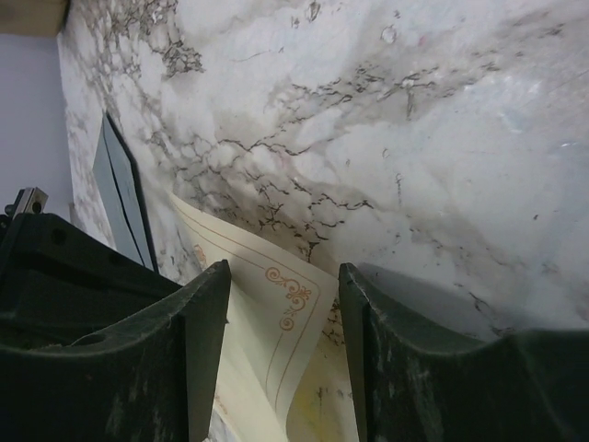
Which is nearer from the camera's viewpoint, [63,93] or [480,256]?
[480,256]

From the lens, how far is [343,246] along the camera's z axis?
0.510 ft

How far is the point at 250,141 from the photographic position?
0.649 feet

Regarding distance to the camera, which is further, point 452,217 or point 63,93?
point 63,93

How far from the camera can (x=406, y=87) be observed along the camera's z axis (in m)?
0.121

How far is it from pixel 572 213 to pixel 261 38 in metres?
0.151

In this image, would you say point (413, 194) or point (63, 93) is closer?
point (413, 194)

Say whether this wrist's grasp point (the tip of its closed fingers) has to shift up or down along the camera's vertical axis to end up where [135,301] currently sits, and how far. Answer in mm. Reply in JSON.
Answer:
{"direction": "down", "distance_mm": 23}

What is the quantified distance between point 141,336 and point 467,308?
97mm

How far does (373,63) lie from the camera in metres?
0.129

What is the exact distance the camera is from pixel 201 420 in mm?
106

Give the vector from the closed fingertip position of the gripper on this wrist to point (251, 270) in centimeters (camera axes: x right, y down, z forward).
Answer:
(-1.5, 0.1, 1.3)

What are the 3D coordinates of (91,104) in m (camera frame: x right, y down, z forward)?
(-0.278, -0.161, 0.482)

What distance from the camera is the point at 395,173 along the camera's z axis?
5.09 inches

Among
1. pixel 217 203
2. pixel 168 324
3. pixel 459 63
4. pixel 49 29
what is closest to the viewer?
pixel 168 324

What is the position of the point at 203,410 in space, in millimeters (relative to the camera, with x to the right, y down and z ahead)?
(-29, 57, 109)

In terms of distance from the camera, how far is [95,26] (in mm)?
408

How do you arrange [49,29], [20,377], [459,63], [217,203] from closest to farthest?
[20,377] < [459,63] < [217,203] < [49,29]

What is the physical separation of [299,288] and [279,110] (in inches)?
3.34

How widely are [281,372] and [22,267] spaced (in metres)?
0.127

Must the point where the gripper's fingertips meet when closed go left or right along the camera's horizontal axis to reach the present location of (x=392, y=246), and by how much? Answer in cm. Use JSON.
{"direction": "right", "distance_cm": 4.1}

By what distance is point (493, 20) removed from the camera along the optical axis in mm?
97

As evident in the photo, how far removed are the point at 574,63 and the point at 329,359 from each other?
14.6cm

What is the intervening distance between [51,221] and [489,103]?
0.184m

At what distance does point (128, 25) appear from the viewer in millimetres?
322

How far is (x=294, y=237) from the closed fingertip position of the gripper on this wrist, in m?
0.034

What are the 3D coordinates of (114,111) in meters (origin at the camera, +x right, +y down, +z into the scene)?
(-0.204, -0.125, 0.399)
